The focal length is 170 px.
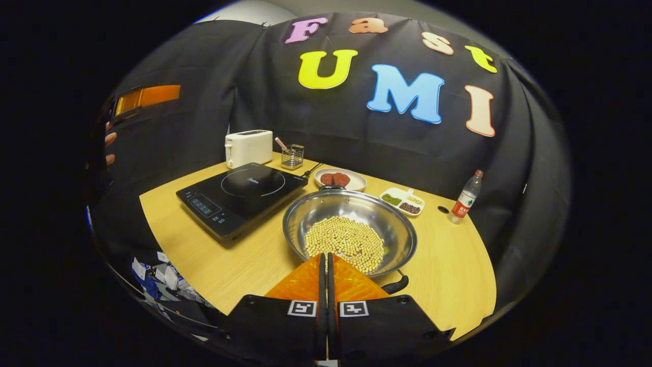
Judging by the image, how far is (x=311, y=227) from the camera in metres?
0.354

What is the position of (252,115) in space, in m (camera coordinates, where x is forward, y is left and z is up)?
(0.869, 0.476, 0.523)

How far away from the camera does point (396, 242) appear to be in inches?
12.05

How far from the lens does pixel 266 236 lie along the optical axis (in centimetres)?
32.4

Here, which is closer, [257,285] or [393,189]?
[257,285]

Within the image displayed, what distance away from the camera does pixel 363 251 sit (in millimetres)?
306

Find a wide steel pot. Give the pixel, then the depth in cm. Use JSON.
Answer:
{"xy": [351, 214], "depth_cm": 40.5}

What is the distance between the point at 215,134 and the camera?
0.928 metres

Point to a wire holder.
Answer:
(293,157)

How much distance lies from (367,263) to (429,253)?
0.193 metres

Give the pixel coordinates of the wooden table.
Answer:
(447,286)

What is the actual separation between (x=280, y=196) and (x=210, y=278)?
0.281m

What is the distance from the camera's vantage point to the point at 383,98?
62.3 centimetres

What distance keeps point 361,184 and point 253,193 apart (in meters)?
0.425

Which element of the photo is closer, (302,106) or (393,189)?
(393,189)

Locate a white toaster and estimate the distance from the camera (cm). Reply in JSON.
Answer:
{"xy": [248, 147], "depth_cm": 57.3}

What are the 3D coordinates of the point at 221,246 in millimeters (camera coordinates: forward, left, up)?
(265, 218, -139)

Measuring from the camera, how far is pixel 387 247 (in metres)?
0.310

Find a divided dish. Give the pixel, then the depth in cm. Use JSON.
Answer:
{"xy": [406, 201], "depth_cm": 55.8}

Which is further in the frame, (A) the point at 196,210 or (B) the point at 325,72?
(B) the point at 325,72

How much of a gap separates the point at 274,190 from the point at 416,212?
457mm

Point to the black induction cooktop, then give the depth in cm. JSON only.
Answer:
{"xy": [245, 190], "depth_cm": 38.9}

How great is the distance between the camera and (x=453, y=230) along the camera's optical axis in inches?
16.44
